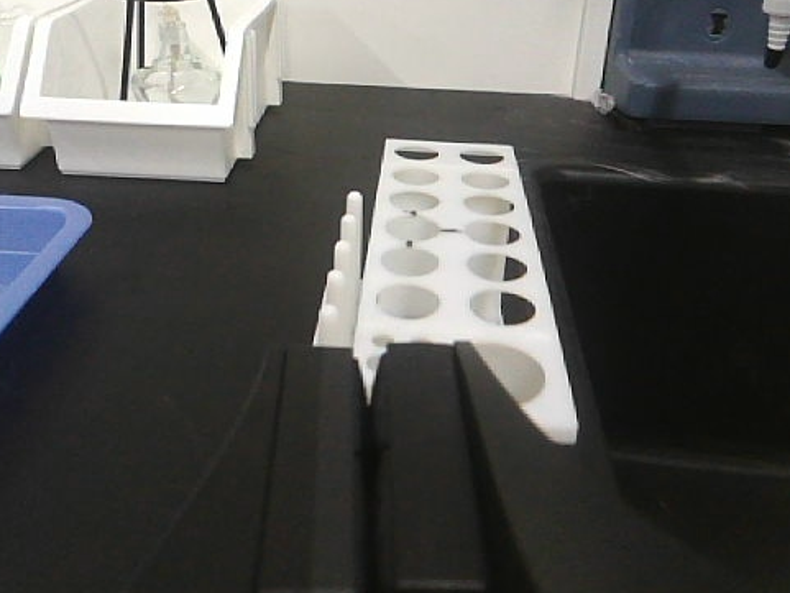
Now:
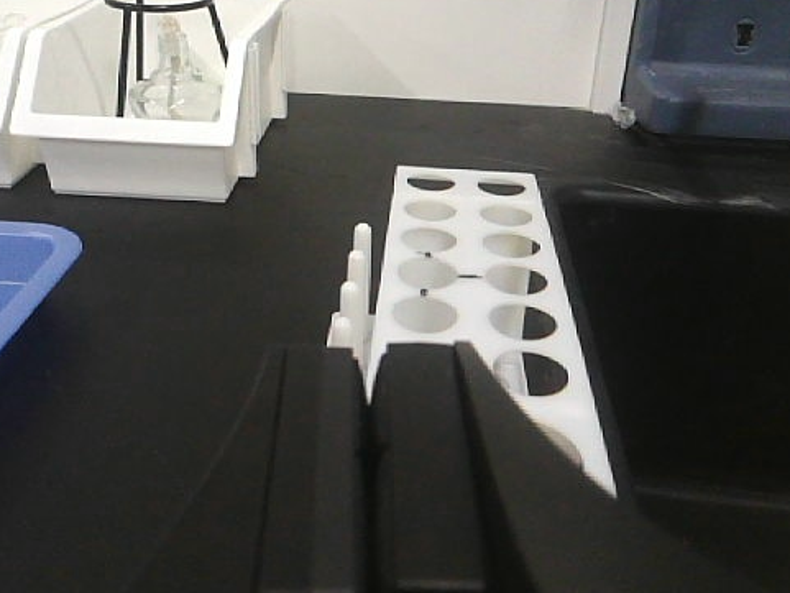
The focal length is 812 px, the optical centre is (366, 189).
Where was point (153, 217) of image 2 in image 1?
[156, 195]
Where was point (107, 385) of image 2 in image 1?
[119, 341]
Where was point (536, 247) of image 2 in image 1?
[512, 207]
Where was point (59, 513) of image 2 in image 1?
[79, 448]
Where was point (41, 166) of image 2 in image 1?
[49, 148]
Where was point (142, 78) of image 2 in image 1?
[143, 65]
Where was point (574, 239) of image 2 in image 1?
[553, 214]
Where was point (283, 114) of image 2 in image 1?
[278, 101]
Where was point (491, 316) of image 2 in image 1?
[473, 262]
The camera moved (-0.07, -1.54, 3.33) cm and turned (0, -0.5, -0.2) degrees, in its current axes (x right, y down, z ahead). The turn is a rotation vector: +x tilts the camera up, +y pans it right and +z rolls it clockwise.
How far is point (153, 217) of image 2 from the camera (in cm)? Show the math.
Match in image 1: (156, 195)
Lens distortion: small
Corrected for the turn = (156, 195) rotated by (0, 0.5, 0.2) degrees = (164, 194)
Disparity in y = 194 - 217 = -23 px
Pixels from centre = 194 - 189 = 5 px
Depth = (focal length * move down - pixels from centre * move ahead) / disparity = (812 * (-1.54) - 5 * 3.33) / (-23) = (-1250.48 - 16.65) / (-23) = -1267.13 / (-23) = 55.1 cm
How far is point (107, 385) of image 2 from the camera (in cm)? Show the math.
Match in image 1: (119, 341)
Lens distortion: small
Corrected for the turn = (119, 341) rotated by (0, 0.5, 0.2) degrees = (126, 340)
Disparity in y = 340 - 385 = -45 px
Pixels from centre = 340 - 189 = 151 px
Depth = (focal length * move down - pixels from centre * move ahead) / disparity = (812 * (-1.54) - 151 * 3.33) / (-45) = (-1250.48 - 502.83) / (-45) = -1753.31 / (-45) = 39.0 cm
